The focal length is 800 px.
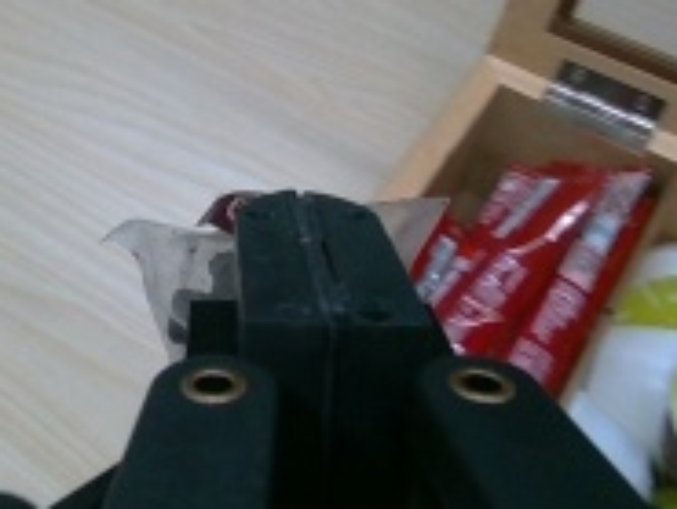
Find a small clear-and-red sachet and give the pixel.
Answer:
(177, 269)

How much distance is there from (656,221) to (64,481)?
0.22 meters

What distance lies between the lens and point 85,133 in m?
0.37

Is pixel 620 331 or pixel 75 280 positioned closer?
pixel 620 331

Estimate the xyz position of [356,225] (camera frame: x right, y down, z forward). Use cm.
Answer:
(0.2, -0.4, 12.0)

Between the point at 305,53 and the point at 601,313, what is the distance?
0.21m

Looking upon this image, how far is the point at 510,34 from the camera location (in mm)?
302

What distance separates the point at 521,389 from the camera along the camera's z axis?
0.08 metres

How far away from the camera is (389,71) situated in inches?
15.77

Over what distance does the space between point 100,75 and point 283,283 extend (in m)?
0.33

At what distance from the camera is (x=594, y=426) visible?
0.832 feet

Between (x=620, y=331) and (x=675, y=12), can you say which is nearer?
(x=620, y=331)

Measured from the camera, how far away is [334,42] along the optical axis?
410 mm

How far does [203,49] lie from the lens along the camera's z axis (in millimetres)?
400

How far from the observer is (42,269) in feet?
1.07

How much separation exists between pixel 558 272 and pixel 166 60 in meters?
0.23

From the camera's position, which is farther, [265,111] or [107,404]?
[265,111]

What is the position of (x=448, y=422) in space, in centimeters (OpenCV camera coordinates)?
(0.9, 1.4, 7.1)
